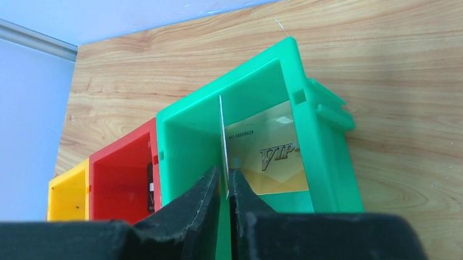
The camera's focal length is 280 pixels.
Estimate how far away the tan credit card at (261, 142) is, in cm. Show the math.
Real size ≈ 5.9 cm
Opposite edges: (255, 115), (272, 192)
Size in pixels = sqrt((272 - 255)^2 + (192 - 115)^2) = 79 px
Distance from the camera = focal length * real size / size in pixels = 280 * 5.9 / 79 = 20.9 cm
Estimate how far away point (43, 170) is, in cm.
60.0
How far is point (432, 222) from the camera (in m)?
0.158
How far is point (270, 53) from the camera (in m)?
0.151
